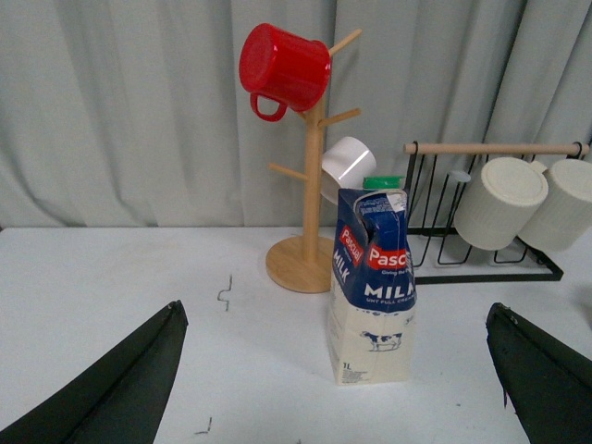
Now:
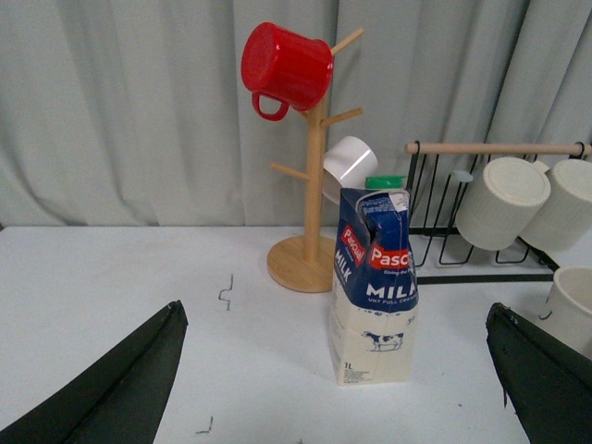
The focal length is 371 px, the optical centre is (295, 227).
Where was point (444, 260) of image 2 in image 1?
[442, 260]
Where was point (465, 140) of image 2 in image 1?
[464, 140]
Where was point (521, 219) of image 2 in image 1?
[519, 219]
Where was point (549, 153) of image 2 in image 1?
[547, 153]
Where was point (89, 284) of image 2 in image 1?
[88, 285]
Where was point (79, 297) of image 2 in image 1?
[78, 298]
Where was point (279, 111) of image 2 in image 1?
[277, 112]
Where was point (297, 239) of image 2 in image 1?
[296, 239]
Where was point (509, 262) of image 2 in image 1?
[507, 262]
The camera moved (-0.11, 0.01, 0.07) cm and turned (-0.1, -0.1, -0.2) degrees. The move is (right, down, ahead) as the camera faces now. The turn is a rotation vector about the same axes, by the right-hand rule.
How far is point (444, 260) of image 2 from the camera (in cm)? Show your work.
Same point in image 1: (442, 260)
Lens distortion: small
With the camera's turn undone = (442, 260) rotated by (0.1, 0.1, 0.2) degrees = (443, 260)
Disparity in x = 443 - 444 = -1 px, too small to triangulate
Depth: about 54.6 cm
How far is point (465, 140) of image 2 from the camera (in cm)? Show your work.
Same point in image 1: (464, 140)
Lens distortion: small
With the camera's turn undone = (464, 140) rotated by (0.1, 0.1, 0.2) degrees = (465, 140)
Disparity in x = 465 - 465 = 0 px, too small to triangulate
Depth: about 54.0 cm
